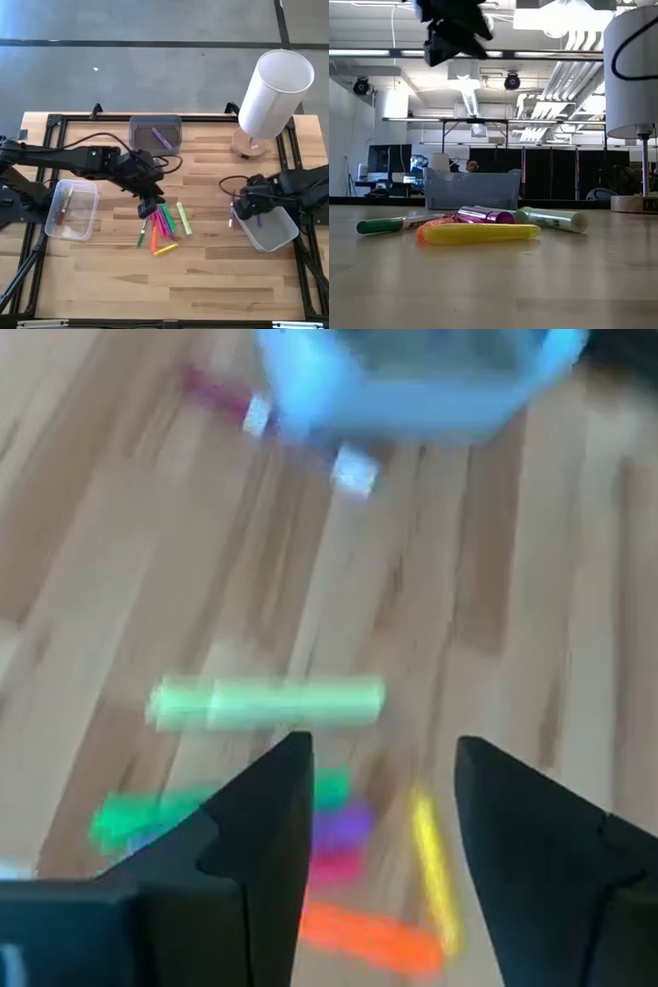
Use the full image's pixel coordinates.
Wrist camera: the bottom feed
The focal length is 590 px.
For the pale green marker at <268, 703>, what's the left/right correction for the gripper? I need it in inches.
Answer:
left by 2.0 inches
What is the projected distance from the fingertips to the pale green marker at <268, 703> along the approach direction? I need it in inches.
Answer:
approx. 7.4 inches
